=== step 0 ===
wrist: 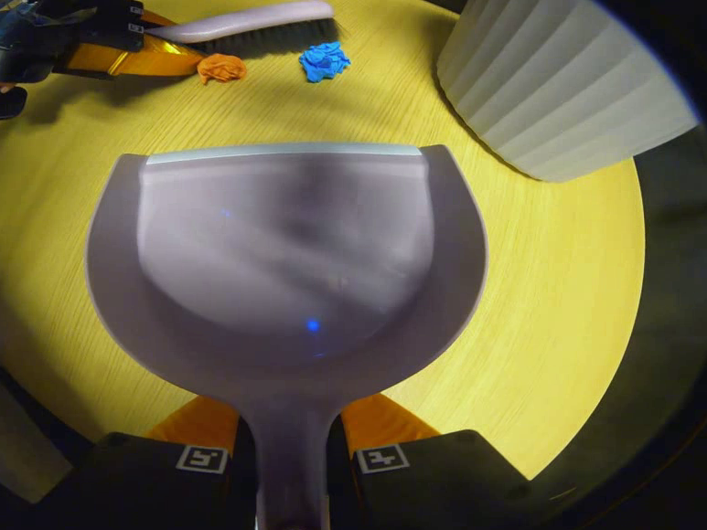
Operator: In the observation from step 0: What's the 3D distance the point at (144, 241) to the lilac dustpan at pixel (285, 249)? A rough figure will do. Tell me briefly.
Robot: Roughly 9 centimeters in a straight line.
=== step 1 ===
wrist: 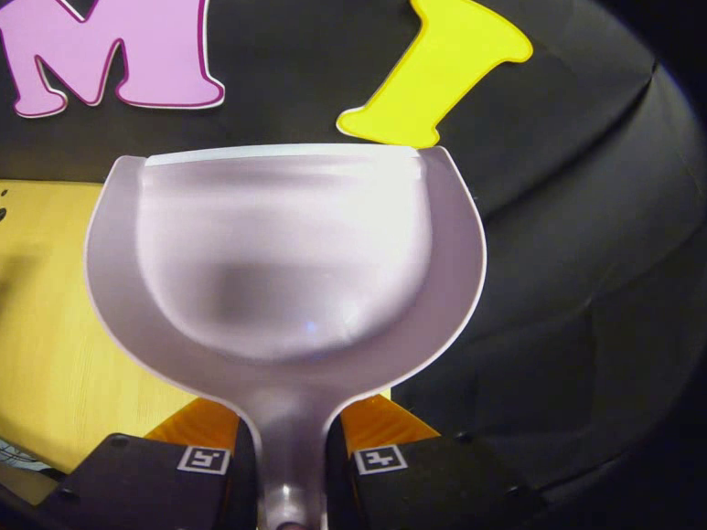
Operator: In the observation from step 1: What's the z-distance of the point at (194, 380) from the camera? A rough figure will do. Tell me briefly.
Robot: About 10 centimeters from the camera.
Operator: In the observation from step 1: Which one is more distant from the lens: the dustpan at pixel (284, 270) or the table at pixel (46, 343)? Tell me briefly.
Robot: The table is further.
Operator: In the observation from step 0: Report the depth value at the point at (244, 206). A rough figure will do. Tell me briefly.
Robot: Roughly 16 centimeters.
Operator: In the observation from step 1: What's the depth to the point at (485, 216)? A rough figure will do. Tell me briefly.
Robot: Approximately 67 centimeters.
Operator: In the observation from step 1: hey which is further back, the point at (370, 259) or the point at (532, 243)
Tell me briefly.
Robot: The point at (532, 243) lies farther out.
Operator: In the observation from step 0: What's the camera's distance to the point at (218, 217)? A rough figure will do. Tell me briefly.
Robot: The camera is 15 centimeters from the point at (218, 217).
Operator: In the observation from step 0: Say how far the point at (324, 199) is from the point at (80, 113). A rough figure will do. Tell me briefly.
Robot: My estimate is 26 centimeters.
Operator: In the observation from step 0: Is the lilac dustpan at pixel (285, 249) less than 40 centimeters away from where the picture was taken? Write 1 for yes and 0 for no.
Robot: 1
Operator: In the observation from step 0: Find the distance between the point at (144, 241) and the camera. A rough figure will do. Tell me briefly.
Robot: Around 14 centimeters.
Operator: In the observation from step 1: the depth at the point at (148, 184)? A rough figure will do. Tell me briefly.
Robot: Maybe 15 centimeters.
